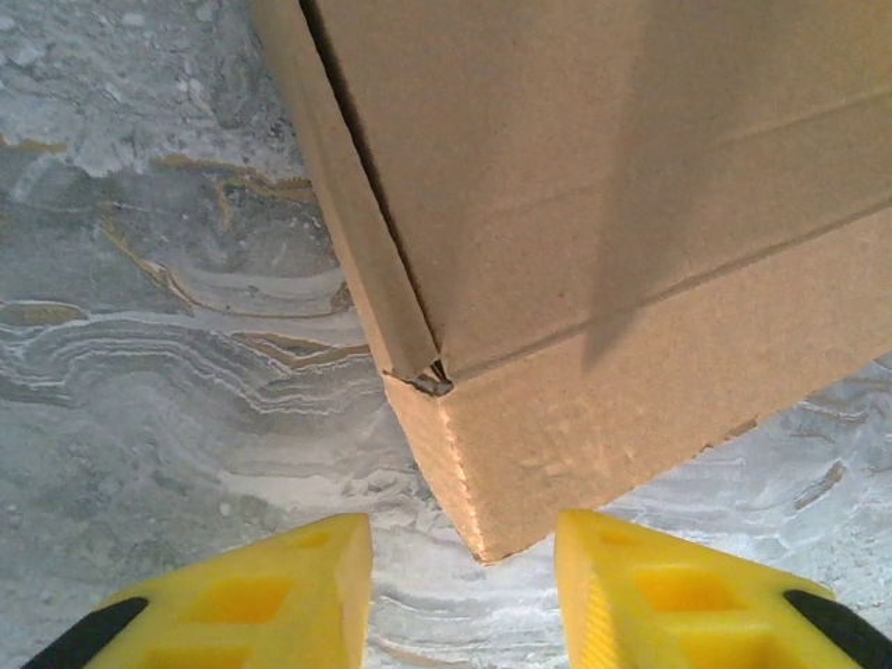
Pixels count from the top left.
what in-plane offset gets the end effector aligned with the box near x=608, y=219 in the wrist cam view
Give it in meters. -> Approximately 0.026 m to the right and 0.049 m up.
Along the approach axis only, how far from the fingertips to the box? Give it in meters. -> Approximately 0.027 m.
